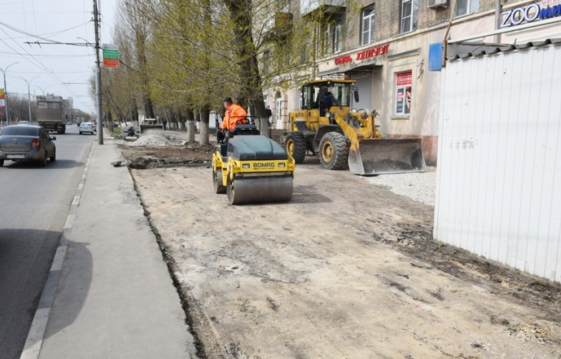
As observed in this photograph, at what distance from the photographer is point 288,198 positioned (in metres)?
9.02

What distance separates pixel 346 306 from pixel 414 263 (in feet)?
5.43

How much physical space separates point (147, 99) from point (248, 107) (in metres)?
22.1

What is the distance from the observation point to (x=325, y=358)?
126 inches

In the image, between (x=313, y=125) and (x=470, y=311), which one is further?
(x=313, y=125)

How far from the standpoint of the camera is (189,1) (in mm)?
15445

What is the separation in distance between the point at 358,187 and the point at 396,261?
6046 millimetres

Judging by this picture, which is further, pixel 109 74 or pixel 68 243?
pixel 109 74

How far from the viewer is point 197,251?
5.83 metres

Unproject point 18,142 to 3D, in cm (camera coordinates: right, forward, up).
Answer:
(-909, 1532, 127)

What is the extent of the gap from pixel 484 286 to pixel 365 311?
5.03 feet

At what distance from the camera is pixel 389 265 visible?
17.3 ft

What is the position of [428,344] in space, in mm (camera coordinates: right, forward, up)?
(1140, 3393, -1272)

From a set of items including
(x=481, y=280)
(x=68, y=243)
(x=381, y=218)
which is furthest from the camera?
(x=381, y=218)

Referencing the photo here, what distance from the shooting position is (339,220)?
302 inches

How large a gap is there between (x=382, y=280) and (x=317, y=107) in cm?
1138

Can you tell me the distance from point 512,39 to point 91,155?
17.3 m

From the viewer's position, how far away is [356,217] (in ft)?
26.1

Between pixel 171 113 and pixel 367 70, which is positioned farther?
pixel 171 113

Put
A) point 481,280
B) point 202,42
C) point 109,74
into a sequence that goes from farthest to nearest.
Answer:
point 109,74
point 202,42
point 481,280

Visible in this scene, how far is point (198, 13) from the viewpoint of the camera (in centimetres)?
1551

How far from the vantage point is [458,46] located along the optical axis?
614cm

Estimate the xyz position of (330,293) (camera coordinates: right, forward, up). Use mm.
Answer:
(504, 4402, -1137)
